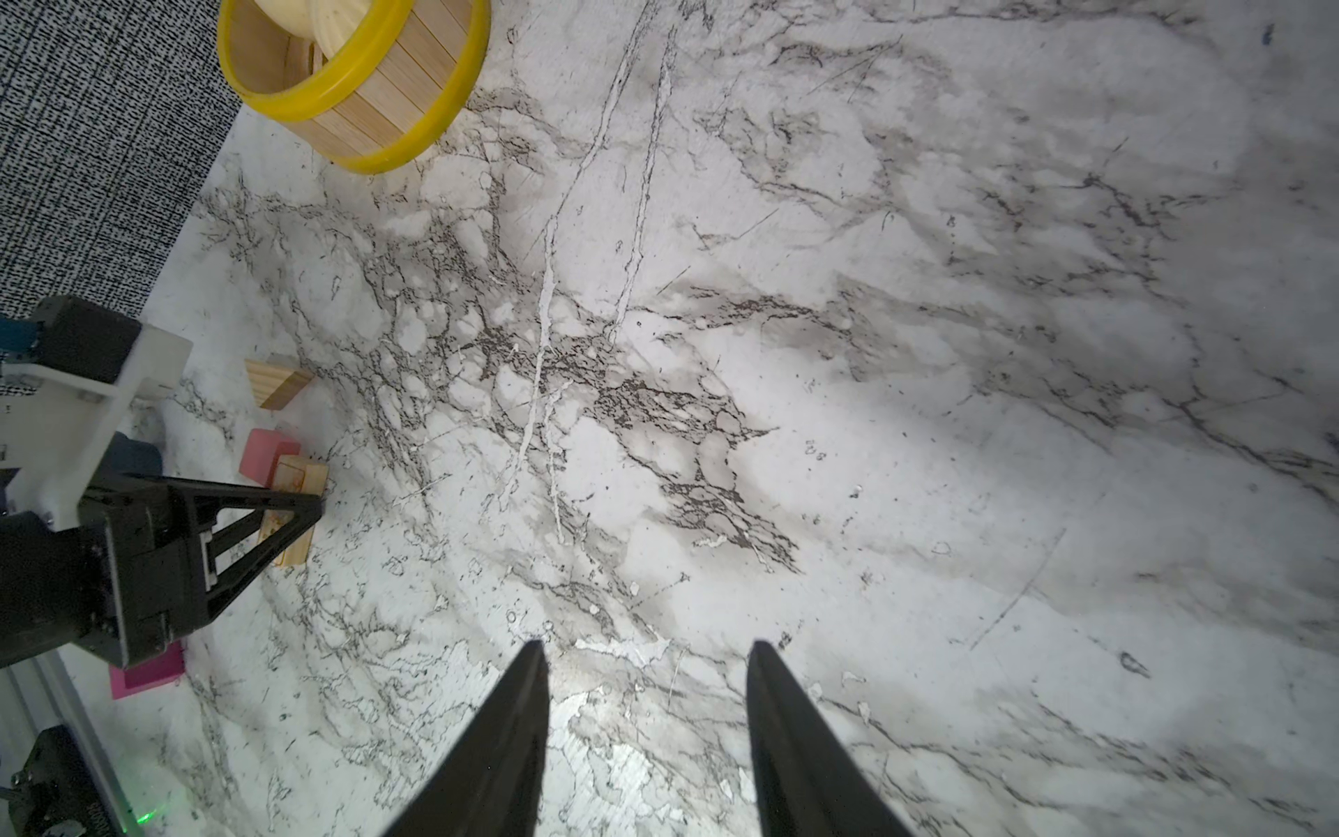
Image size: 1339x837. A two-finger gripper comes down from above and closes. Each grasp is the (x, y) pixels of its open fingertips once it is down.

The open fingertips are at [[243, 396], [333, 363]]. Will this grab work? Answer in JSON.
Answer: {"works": true}

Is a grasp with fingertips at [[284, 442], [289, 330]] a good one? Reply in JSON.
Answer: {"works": false, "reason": "blocked"}

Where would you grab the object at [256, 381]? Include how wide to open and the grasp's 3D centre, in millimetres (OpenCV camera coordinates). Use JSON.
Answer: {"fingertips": [[248, 389], [324, 371]], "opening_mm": 76, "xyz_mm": [-252, -14, 324]}

